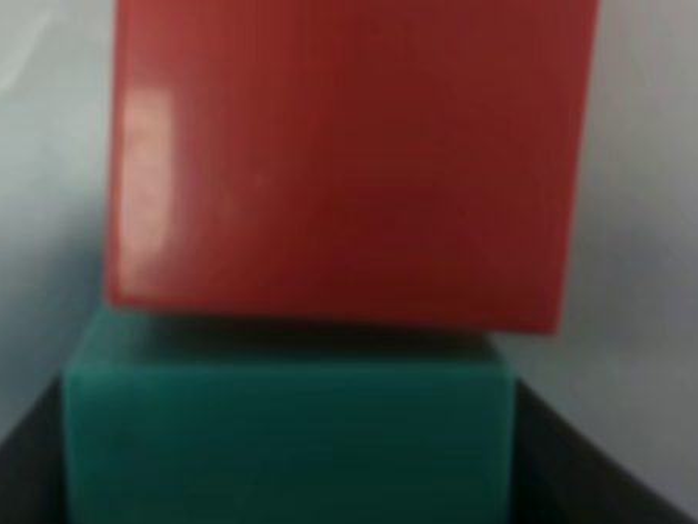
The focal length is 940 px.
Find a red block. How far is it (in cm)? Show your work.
Position in the image: (355, 33)
Opposite edges: (116, 71), (583, 98)
Size in pixels = √((583 − 116)² + (98 − 71)²) = 468 px
Real size ≈ 4.1 cm
Distance = focal length × real size ÷ size in pixels = 940 × 4.1 ÷ 468 = 8.2 cm
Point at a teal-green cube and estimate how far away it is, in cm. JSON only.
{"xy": [210, 426], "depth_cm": 9.7}
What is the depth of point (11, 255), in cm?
12.2
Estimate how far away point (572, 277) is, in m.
0.118
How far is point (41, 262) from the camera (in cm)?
12.3
